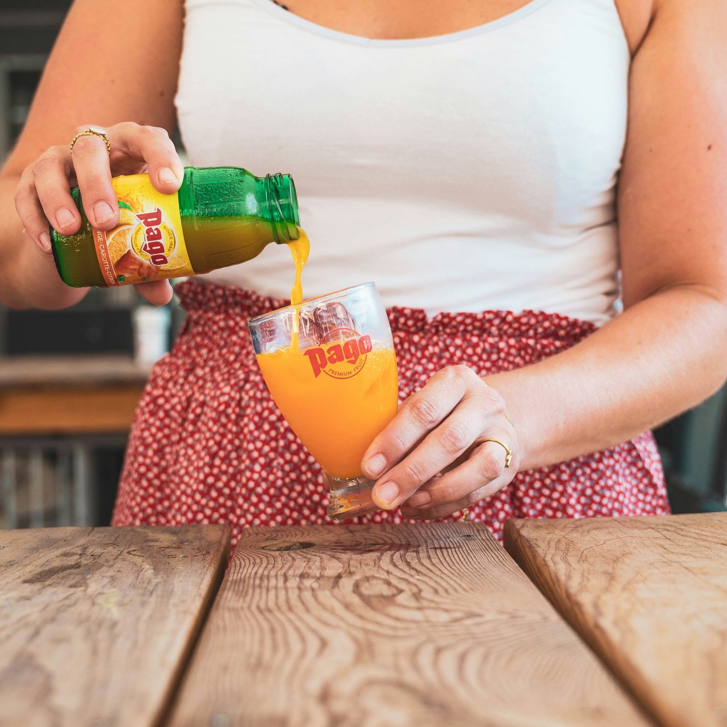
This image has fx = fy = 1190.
**Report the depth difference of the white container in background at (151, 333) with respect to the red patterned skirt at (274, 472).**
132.0 centimetres

**What's the extra depth of point (165, 387) beyond the drinking glass at (334, 383)?**
16.0 centimetres

**Next, the distance between the green glass bottle at (180, 227) and the white container in background at (151, 333).**
144.9 centimetres

**depth of the green glass bottle at (180, 227)**
63.6 centimetres

